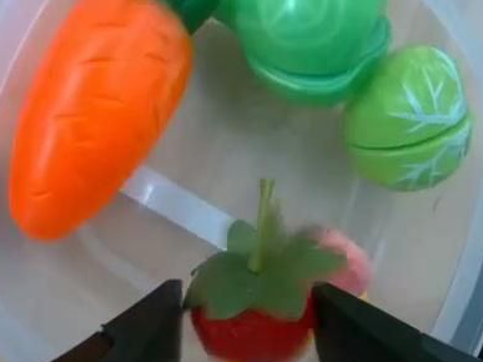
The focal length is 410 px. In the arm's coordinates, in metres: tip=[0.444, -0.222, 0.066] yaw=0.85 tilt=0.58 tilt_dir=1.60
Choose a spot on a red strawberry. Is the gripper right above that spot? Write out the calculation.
Red strawberry: pixel (252, 335)
Where the gripper would land: (248, 297)
Offset right in the image ≈ -0.008 m
Offset up in the image ≈ -0.007 m
Image right, in the arm's axes = (cos(yaw), sin(yaw)) = (cos(0.85), sin(0.85)) = (0.660, 0.751)
Image up, in the arm's axes = (-sin(yaw), cos(yaw)) = (-0.751, 0.660)
Move = offset right × image right + offset up × image up = -0.008 × (0.660, 0.751) + (-0.007) × (-0.751, 0.660) = (0.000, -0.011) m
Goal = tip + move = (0.444, -0.222) + (0.000, -0.011) = (0.444, -0.233) m
Distance to move = √(0.000² + (-0.011)²) = 0.011 m
Lined up (within 0.02 m)? 0.011 < 0.02, so yes
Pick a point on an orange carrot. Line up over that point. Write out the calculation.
Orange carrot: pixel (97, 111)
Where the gripper would land: (248, 297)
Offset right in the image ≈ -0.039 m
Offset up in the image ≈ 0.048 m
Image right, in the arm's axes = (cos(yaw), sin(yaw)) = (cos(0.85), sin(0.85)) = (0.660, 0.751)
Image up, in the arm's axes = (-sin(yaw), cos(yaw)) = (-0.751, 0.660)
Move = offset right × image right + offset up × image up = -0.039 × (0.660, 0.751) + 0.048 × (-0.751, 0.660) = (-0.062, 0.002) m
Goal = tip + move = (0.444, -0.222) + (-0.062, 0.002) = (0.382, -0.220) m
Distance to move = √((-0.062)² + 0.002²) = 0.062 m
Already lined up (within 0.02 m)? 0.062 ≥ 0.02, so no
